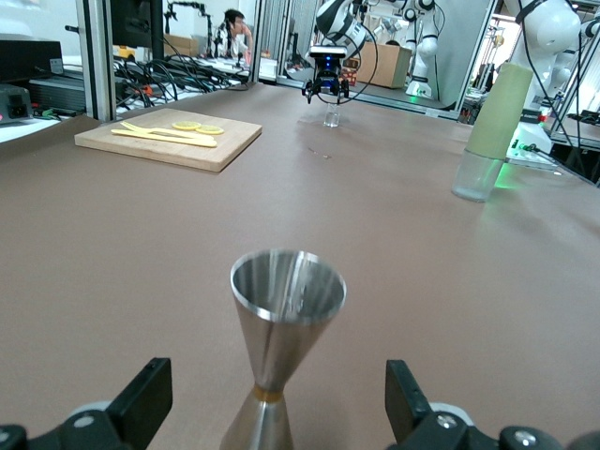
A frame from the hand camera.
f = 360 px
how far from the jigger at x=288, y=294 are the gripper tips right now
around 3.3 cm
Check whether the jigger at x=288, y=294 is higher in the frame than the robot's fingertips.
yes
